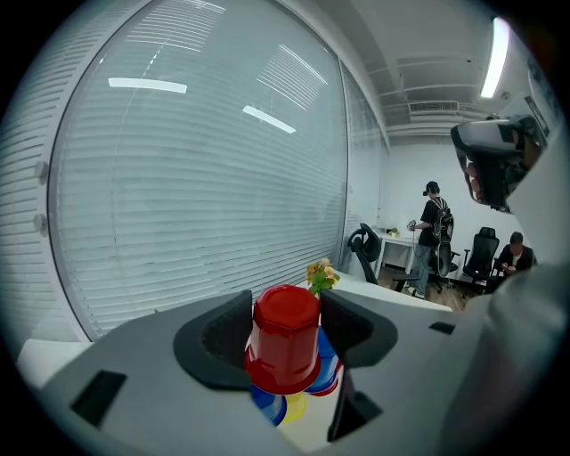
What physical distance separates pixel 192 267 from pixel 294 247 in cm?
34.6

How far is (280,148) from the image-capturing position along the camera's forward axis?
15.55 inches

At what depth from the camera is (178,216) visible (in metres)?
0.239

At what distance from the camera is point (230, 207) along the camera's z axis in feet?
1.050

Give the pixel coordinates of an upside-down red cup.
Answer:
(286, 343)

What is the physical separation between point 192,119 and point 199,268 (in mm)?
346

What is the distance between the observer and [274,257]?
1.477ft

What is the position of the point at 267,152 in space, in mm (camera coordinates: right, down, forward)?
(-54, -219, 368)

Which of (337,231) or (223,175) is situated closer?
(223,175)

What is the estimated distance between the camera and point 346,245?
0.832 meters

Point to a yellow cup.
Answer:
(297,405)

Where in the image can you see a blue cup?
(325, 356)

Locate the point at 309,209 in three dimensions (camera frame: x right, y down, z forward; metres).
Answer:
(0.096, -0.068, 0.539)

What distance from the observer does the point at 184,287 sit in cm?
25.9

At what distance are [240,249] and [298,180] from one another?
1.029 ft

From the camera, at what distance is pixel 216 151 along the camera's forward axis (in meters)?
0.272

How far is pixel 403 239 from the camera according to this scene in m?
1.879

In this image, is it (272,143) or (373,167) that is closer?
(272,143)

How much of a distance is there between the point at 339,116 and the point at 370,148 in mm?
708

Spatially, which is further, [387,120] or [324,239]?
[387,120]
